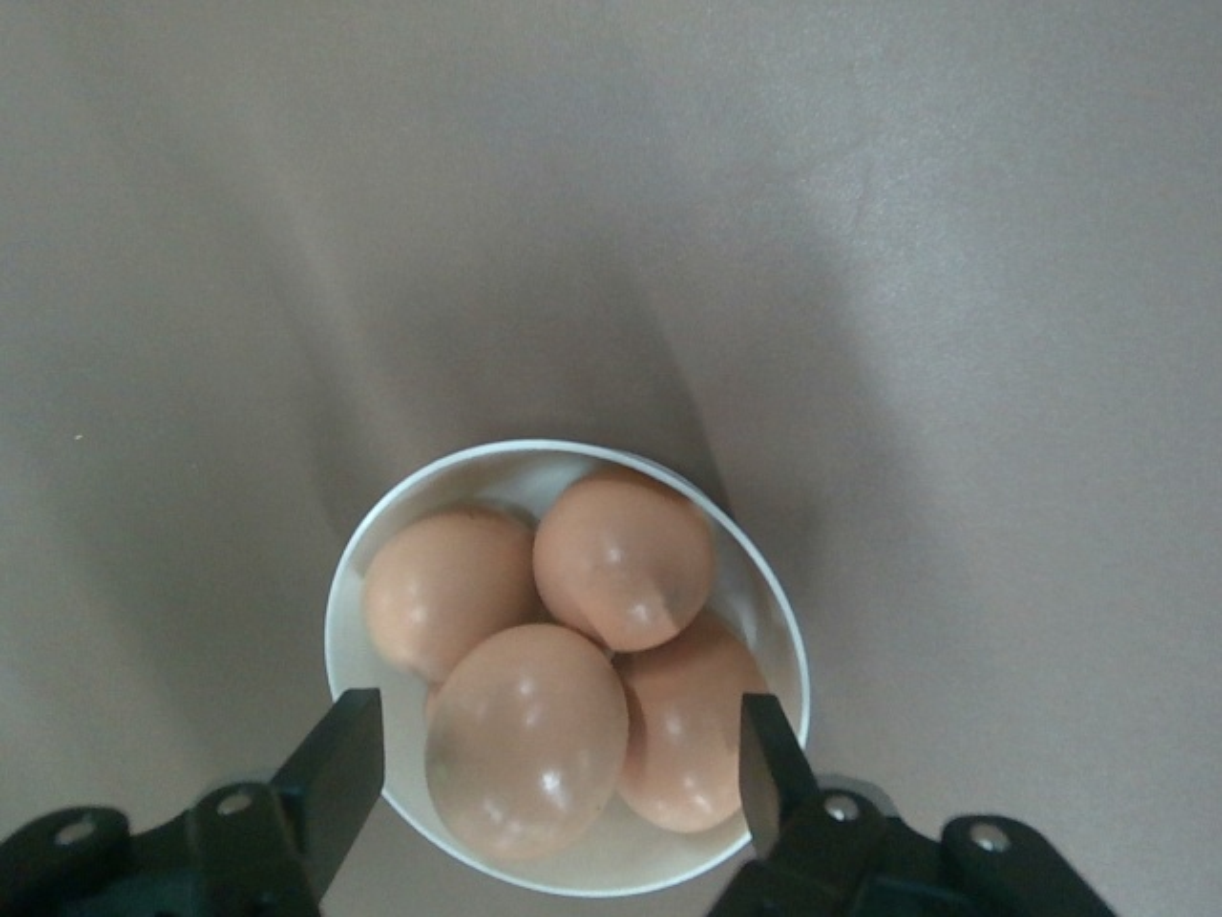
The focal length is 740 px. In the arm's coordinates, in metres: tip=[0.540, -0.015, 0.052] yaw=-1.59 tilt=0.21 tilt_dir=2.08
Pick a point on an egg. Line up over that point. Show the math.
Egg: pixel (526, 736)
Going straight down, the gripper lands at: (567, 730)
Gap right in the picture ≈ -0.005 m
Gap up in the picture ≈ 0.008 m
Picture right, in the arm's axes = (cos(yaw), sin(yaw)) = (cos(-1.59), sin(-1.59)) = (-0.019, -1.000)
Picture up, in the arm's axes = (-sin(yaw), cos(yaw)) = (1.000, -0.019)
Move = gap right × picture right + gap up × picture up = -0.005 × (-0.019, -1.000) + 0.008 × (1.000, -0.019) = (0.008, 0.005) m
Goal = tip + move = (0.540, -0.015) + (0.008, 0.005) = (0.548, -0.010) m
Distance to move = √(0.008² + 0.005²) = 0.009 m
Lined up before moving (within 0.02 m)? 0.009 < 0.02, so yes
